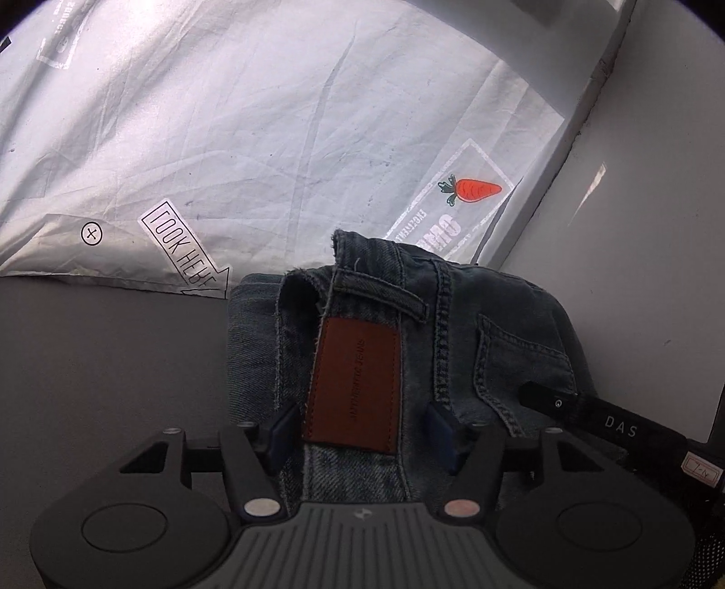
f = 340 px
Operator: Depth-wise, which is further back, the point at [127, 121] or the point at [440, 338]?
Robot: Probably the point at [127, 121].
Operator: Give me the direct distance from the point at [413, 410] to the point at [127, 121].
Robot: Estimated: 35.4 cm.
Operator: Please give distance of the point at [440, 338] from the point at [105, 424].
Robot: They're about 25.2 cm apart.
Operator: Looking at this photo, what's the depth of the point at [274, 568]?
Robot: 4.4 cm from the camera.
Operator: From this vantage point, how far off is the point at [105, 424]?
Robot: I'd say 20.2 cm.
Operator: Is the separation between the point at [375, 343] and the camera under 31 cm? (Y/N)
Robot: Y
Operator: Given the point at [413, 410] and the point at [143, 149], return the one closer to the camera.
Robot: The point at [413, 410], it seems.
Operator: If you measured straight from the point at [375, 343] to the point at [143, 149] with a ruler, what would you get?
Robot: Close to 30.9 cm.
